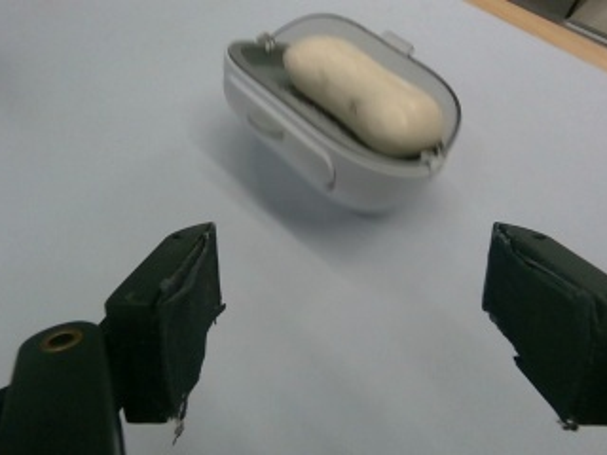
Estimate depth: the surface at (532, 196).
The estimated depth of the surface at (532, 196) from the camera is 23.5 cm.

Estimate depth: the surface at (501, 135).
The estimated depth of the surface at (501, 135) from the camera is 25.9 cm.

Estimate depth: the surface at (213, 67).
The estimated depth of the surface at (213, 67) from the camera is 29.5 cm.

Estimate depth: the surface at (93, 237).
The estimated depth of the surface at (93, 237) from the camera is 22.6 cm.

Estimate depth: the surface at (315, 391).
The estimated depth of the surface at (315, 391) from the camera is 18.4 cm.

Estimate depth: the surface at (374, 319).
The estimated depth of the surface at (374, 319) from the camera is 20.0 cm.

